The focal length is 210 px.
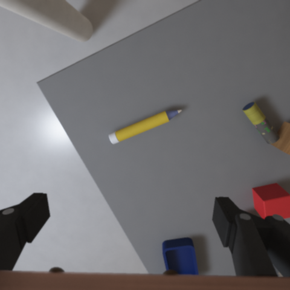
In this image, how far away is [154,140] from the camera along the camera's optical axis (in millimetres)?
317

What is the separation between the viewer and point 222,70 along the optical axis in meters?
0.282

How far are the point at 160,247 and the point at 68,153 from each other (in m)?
0.749

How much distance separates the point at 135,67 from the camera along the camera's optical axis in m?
0.284

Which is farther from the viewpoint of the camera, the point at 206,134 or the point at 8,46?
the point at 8,46

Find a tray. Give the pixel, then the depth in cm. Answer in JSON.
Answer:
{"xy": [180, 256], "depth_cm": 38.3}

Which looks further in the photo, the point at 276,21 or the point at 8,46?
the point at 8,46

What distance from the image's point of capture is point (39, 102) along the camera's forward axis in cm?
92.8

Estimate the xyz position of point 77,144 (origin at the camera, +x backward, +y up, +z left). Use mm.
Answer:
(-323, 1, 103)

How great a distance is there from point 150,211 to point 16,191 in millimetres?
992

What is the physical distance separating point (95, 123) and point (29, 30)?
2.549 ft

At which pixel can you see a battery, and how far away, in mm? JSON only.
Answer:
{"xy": [261, 123], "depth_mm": 284}

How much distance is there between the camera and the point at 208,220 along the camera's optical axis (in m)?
0.360

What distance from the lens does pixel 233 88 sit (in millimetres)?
288

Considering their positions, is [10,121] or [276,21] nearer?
[276,21]

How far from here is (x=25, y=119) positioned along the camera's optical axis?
95.6 cm

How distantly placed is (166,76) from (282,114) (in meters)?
0.175

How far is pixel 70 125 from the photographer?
314 millimetres

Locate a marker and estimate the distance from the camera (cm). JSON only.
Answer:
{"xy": [142, 126], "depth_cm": 29.4}

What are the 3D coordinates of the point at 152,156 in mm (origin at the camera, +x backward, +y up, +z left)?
(-325, -18, -12)
